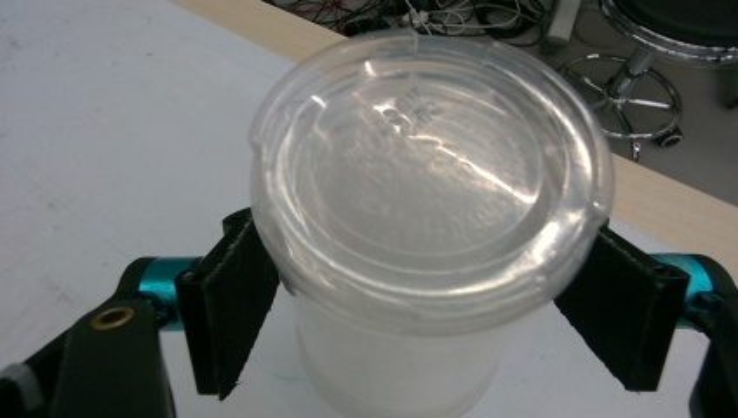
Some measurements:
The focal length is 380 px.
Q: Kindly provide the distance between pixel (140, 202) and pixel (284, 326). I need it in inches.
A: 5.6 inches
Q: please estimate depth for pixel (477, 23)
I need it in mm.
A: 1435 millimeters
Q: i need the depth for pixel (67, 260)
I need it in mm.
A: 244 millimeters
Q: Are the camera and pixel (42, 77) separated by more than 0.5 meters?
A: no
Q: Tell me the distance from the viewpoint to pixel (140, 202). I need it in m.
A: 0.265 meters
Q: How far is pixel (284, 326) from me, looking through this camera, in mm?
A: 220 millimeters
